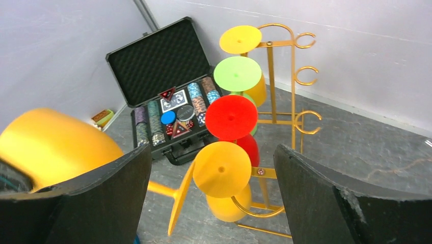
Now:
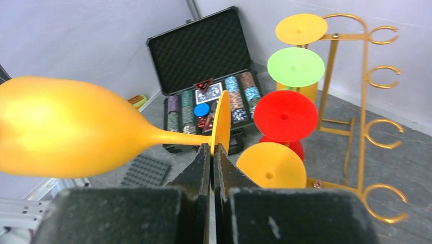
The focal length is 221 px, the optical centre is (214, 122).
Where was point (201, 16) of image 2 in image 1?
[158, 27]
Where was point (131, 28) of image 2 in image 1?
[88, 45]
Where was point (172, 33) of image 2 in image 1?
[131, 46]
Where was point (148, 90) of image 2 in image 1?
[114, 104]
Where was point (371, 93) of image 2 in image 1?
[316, 85]
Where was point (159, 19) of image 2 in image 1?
[116, 34]
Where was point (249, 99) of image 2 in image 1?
[211, 103]
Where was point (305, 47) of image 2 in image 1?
[246, 54]
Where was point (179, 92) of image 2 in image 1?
[145, 103]
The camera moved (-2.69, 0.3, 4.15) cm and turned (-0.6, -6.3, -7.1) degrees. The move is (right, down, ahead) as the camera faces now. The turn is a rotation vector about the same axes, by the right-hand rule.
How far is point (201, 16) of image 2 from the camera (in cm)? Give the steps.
Same point in image 1: (158, 27)
Lens distortion: small
Without the rotation = (158, 27) rotated by (0.6, 6.3, 7.1) degrees = (195, 21)
Disparity in x = 195 - 201 = -6 px, too small to triangulate
Depth by eye ≈ 89.1 cm
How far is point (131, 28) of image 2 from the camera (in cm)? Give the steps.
Same point in image 1: (88, 45)
Lens distortion: small
Without the rotation = (88, 45) rotated by (0.6, 6.3, 7.1) degrees = (128, 34)
Disparity in y = 34 - 28 = 6 px, too small to triangulate
Depth by eye ≈ 75.8 cm
